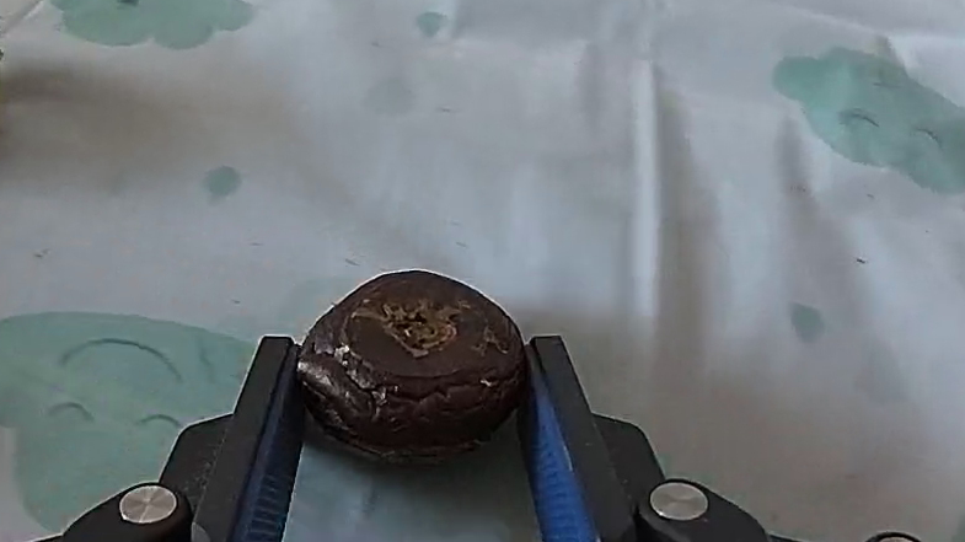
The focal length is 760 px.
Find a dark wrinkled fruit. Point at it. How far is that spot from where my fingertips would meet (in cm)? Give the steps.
Where the fingertips would meet: pixel (415, 377), depth ≈ 12.9 cm
Dark wrinkled fruit: pixel (411, 366), depth ≈ 10.7 cm
Forward = object depth - fingertip depth = 10.7 - 12.9 = -2.2 cm
Right of the fingertips ≈ -0.1 cm
Down from the fingertips ≈ -0.8 cm
Total distance = sqrt(forward^2 + right^2 + down^2) = sqrt((-2.2)^2 + (-0.1)^2 + (-0.8)^2) = 2.3 cm
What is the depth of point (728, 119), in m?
0.167
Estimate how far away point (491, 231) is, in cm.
14.8
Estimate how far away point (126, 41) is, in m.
0.187
